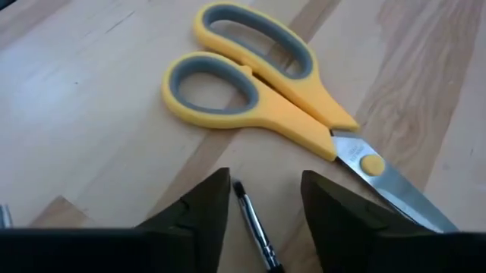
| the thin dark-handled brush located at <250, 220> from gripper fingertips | 0.020 m |
